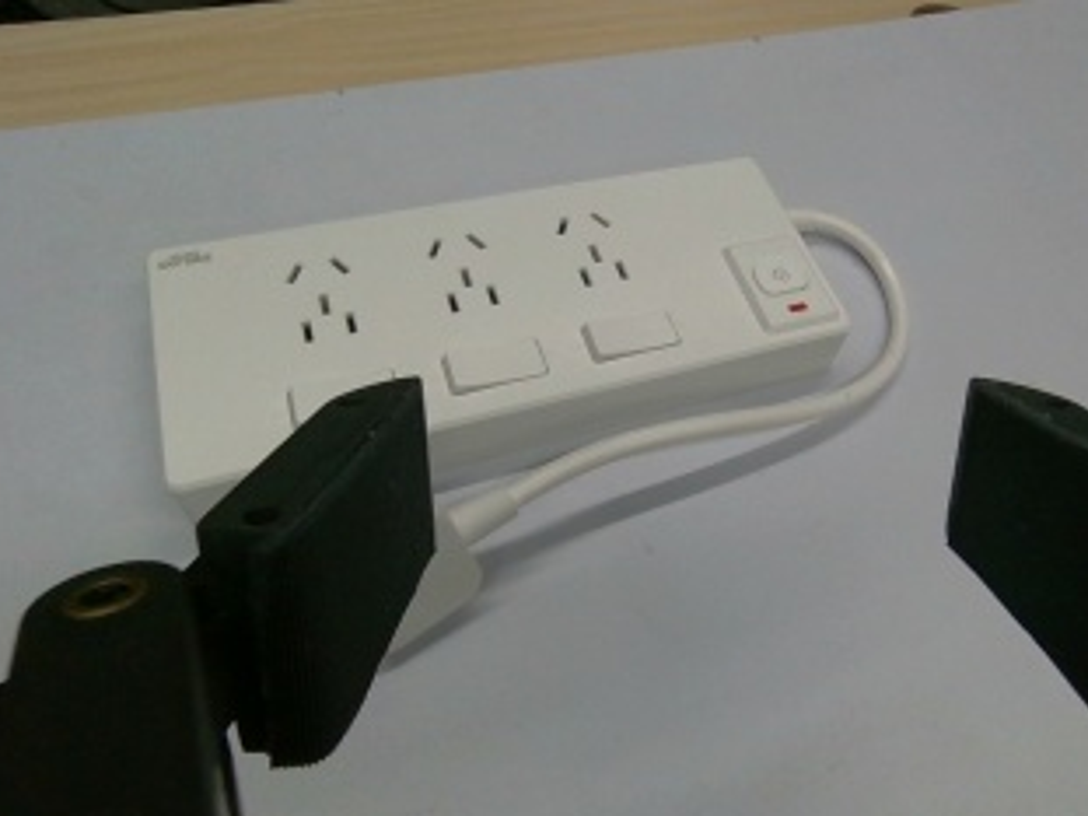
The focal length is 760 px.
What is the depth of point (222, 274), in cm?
22.9
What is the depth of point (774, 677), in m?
0.22
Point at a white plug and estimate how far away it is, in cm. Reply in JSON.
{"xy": [460, 555], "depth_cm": 19.7}
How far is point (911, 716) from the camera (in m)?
0.22
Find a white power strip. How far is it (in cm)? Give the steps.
Location: (481, 306)
Edge pixels: (157, 386), (828, 281)
Size in pixels = sqrt((828 - 157)**2 + (386 - 281)**2) = 679 px
Actual size ~ 20.8 cm
Distance from the camera = focal length * actual size / size in pixels = 760 * 20.8 / 679 = 23.3 cm
